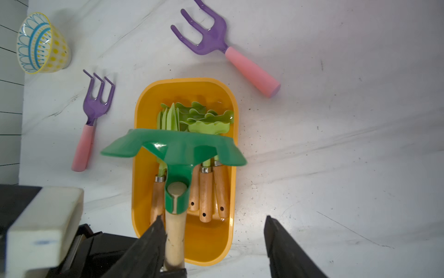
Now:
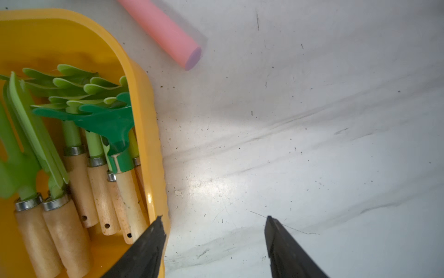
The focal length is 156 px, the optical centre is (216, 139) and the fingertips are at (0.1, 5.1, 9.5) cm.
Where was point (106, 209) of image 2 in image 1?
[194, 191]
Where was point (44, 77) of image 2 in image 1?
[183, 107]
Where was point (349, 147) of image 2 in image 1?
[417, 161]
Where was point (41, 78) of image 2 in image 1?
[182, 108]
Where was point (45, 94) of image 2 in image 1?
[183, 116]
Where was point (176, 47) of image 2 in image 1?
[264, 85]
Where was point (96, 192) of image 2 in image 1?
[194, 178]
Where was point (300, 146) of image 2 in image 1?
[364, 157]
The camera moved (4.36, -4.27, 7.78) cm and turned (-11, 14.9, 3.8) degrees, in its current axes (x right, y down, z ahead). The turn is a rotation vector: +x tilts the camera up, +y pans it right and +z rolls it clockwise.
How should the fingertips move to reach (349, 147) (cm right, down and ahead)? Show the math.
In image 1: (417, 161)
Lens distortion: small
With the camera's turn undone = (417, 161) rotated by (11, -14.9, -3.8) degrees = (335, 120)
Shift in y = 120 − 147 = -27 px
Pixels from centre = 120 − 139 = -19 px
Depth = (focal length × move down − pixels from centre × move ahead) / shift = (156 × (-4.27) − (-19) × 7.78) / (-27) = (-666.12 − (-147.82)) / (-27) = -518.3 / (-27) = 19.2 cm
Right of the camera = (x − centre x) × depth / focal length = (349 − 216) × 19.2 / 156 = 16.4 cm
Down from the camera = (y − centre y) × depth / focal length = (147 − 139) × 19.2 / 156 = 1.0 cm
Offset = (right, down, depth) − fingertips = (16.4, 1.0, 19.2) − (0.1, 5.1, 9.5) = (16.3, -4.1, 9.7) cm
Is that point where the fingertips would close? no
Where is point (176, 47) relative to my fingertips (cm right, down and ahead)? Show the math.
In image 1: (264, 85)
Lens distortion: small
With the camera's turn undone = (264, 85) rotated by (11, -14.9, -3.8) degrees = (219, 50)
Shift in x = 219 − 176 = 43 px
Pixels from centre = 219 − 216 = 3 px
Depth = (focal length × move right − pixels from centre × move ahead) / shift = (156 × 4.36 − 3 × 7.78) / 43 = (680.16 − 23.34) / 43 = 656.82 / 43 = 15.3 cm
Right of the camera ≈ -4.0 cm
Down from the camera ≈ -8.3 cm
Offset = (right, down, depth) − fingertips = (-4.0, -8.3, 15.3) − (0.1, 5.1, 9.5) = (-4.1, -13.4, 5.8) cm
Is that point where the fingertips would close? no
